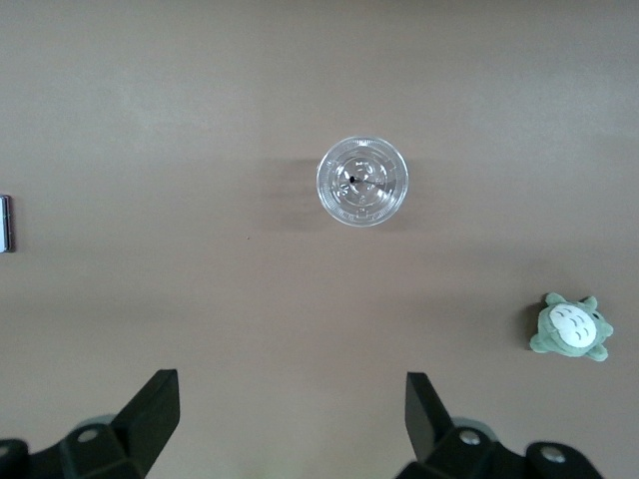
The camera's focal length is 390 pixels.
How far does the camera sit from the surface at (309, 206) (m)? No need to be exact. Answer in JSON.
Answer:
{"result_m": 0.57}
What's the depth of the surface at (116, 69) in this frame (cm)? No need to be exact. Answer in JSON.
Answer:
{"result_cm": 53}
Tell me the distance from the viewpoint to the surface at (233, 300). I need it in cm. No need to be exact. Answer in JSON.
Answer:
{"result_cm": 60}
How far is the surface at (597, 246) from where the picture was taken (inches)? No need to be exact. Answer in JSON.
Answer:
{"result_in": 22}
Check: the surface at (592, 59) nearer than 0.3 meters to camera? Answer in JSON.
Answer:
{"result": false}
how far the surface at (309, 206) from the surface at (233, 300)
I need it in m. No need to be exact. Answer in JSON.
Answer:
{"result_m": 0.19}
